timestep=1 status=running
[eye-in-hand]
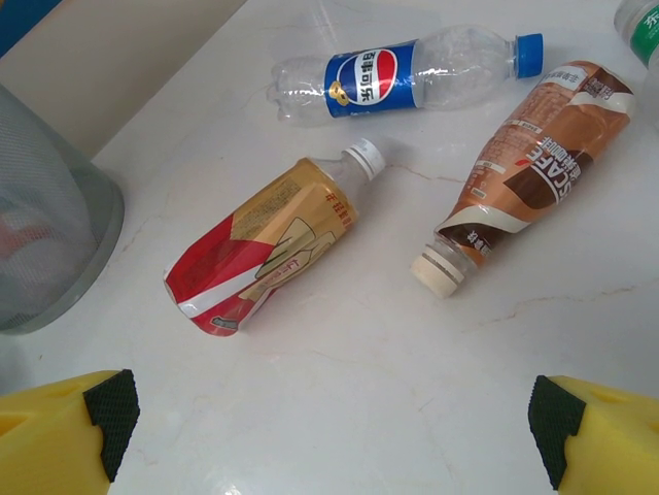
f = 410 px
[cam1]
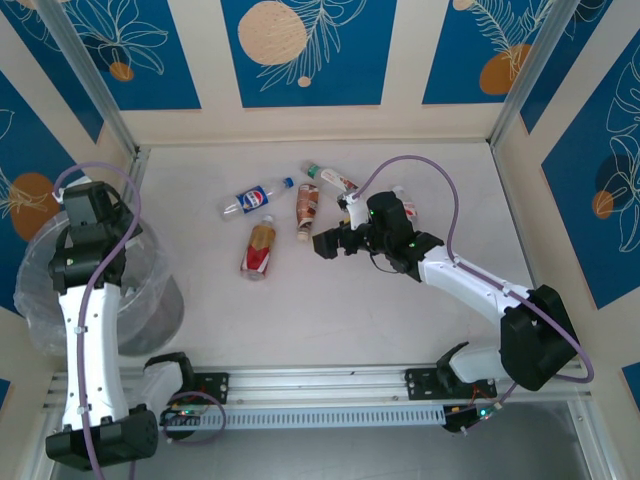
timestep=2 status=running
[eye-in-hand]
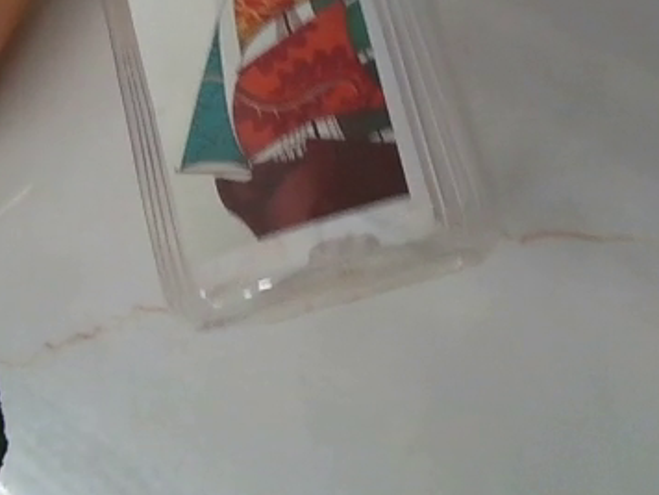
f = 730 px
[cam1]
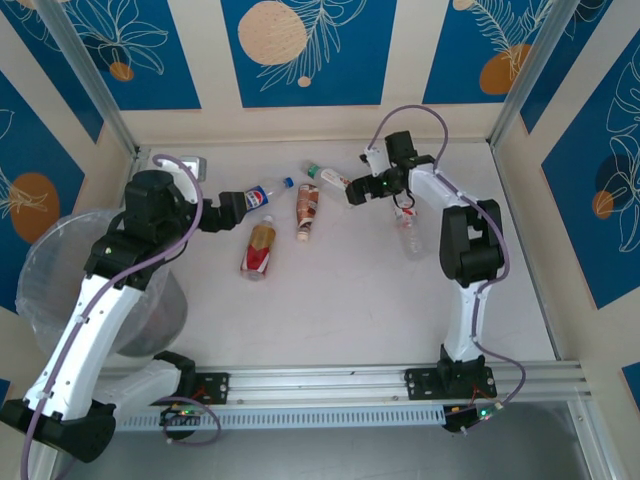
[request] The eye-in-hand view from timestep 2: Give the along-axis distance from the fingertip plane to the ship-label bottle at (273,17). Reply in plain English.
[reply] 0.046 metres.
